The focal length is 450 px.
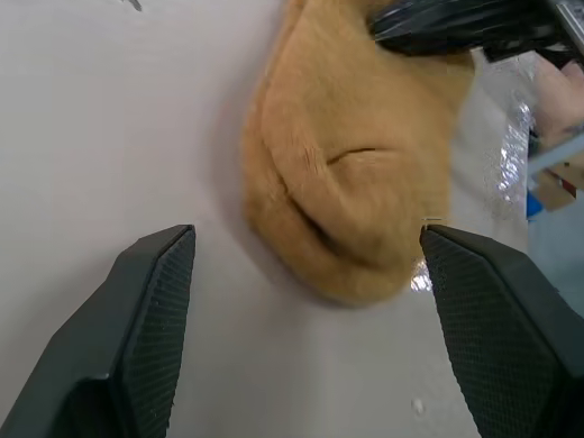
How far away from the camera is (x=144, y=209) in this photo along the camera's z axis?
98 mm

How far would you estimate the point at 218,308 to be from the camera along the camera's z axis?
0.099 m

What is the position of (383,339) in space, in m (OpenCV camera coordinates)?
(0.025, 0.033, 0.122)

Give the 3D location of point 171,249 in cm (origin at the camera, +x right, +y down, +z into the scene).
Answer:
(-2.4, 0.6, 8.7)

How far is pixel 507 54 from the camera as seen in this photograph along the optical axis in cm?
21.3

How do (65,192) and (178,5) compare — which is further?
(178,5)

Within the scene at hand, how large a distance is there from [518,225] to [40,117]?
193 mm

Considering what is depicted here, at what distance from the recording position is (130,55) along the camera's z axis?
11.4 cm

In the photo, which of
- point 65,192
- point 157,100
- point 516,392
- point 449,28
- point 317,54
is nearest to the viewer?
point 516,392

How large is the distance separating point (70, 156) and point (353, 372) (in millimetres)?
85

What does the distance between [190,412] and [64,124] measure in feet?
0.220

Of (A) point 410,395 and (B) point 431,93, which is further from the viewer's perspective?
(B) point 431,93

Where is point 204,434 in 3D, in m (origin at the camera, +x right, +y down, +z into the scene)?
(-0.016, 0.041, 0.084)

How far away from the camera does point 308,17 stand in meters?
0.154

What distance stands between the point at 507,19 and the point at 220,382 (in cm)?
18.5

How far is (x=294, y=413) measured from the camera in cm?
9.9

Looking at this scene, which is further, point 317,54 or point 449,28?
point 449,28

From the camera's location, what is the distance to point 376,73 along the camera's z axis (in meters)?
0.168

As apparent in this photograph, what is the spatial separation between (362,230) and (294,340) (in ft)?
0.110

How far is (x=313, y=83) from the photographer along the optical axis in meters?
0.136

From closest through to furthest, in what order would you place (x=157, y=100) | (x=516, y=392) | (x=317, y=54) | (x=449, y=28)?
1. (x=516, y=392)
2. (x=157, y=100)
3. (x=317, y=54)
4. (x=449, y=28)

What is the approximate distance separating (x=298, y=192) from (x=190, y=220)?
2.8 cm

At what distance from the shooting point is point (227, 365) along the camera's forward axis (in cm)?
9.4
